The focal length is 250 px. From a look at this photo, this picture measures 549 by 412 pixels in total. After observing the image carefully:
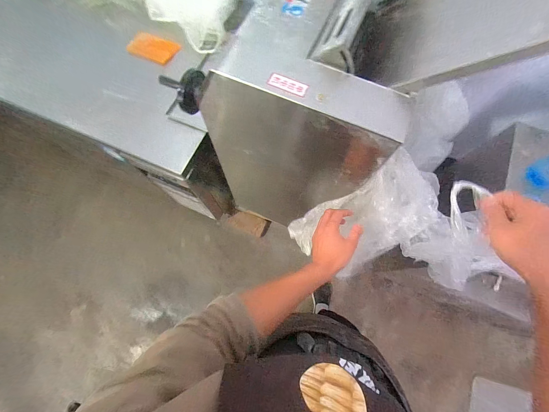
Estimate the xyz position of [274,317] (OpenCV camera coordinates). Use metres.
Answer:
(0.000, 0.195, 0.434)

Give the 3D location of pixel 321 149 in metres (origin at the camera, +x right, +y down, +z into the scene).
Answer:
(0.124, -0.149, 0.658)

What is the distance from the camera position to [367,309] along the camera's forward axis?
4.581 feet

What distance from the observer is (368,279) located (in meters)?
1.419

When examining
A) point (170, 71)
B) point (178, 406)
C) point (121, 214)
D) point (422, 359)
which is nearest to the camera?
point (178, 406)

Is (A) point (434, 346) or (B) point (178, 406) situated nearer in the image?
(B) point (178, 406)

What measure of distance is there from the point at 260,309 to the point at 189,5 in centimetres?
114.0

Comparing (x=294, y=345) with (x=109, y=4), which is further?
(x=109, y=4)

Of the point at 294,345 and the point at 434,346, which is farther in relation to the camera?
the point at 434,346

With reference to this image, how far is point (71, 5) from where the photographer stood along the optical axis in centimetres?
94.5

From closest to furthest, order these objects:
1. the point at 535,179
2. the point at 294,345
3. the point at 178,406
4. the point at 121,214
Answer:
the point at 178,406 → the point at 294,345 → the point at 535,179 → the point at 121,214

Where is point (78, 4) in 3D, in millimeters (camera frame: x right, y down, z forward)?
(-757, -781, 958)

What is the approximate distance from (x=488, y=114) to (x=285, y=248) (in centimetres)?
113.5

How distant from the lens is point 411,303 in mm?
1411

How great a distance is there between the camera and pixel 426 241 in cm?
60.2

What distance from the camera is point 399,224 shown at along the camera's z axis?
59.0cm

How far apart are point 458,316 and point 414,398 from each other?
49.5 centimetres

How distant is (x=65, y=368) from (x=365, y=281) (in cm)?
177.4

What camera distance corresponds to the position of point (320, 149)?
65.9cm

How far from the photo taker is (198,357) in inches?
12.13

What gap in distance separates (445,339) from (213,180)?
1.514 meters

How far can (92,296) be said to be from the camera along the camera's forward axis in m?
1.460

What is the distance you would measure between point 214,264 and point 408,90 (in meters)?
1.385
